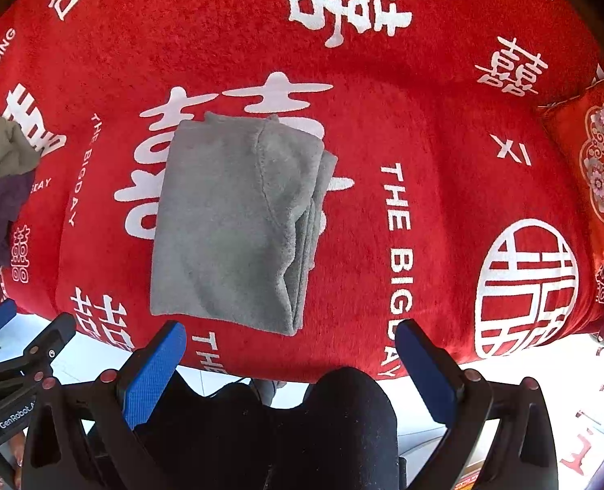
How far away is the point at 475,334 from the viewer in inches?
12.16

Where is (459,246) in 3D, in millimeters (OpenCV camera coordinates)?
(241, 1, 326)

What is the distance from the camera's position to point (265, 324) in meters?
0.269

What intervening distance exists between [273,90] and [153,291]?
367mm

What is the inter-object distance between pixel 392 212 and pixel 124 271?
1.392 feet

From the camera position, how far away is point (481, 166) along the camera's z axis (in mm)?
329

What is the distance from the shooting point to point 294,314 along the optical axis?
279 millimetres

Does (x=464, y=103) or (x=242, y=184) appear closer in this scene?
(x=242, y=184)

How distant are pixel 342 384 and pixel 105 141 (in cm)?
65.5

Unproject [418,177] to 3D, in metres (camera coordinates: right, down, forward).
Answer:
(0.177, -0.101, 0.338)

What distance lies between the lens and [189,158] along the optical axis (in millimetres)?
288

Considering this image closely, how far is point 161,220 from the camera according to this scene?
10.82 inches

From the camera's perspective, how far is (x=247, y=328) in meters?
0.318

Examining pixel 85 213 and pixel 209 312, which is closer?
pixel 209 312

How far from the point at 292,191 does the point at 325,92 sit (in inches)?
8.79

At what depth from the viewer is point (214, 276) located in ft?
0.901

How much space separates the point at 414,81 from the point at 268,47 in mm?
261

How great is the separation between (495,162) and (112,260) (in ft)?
2.264

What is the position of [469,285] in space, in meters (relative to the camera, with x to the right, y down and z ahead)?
(0.256, 0.060, 0.314)

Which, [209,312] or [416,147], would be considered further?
[416,147]

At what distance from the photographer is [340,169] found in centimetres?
33.2
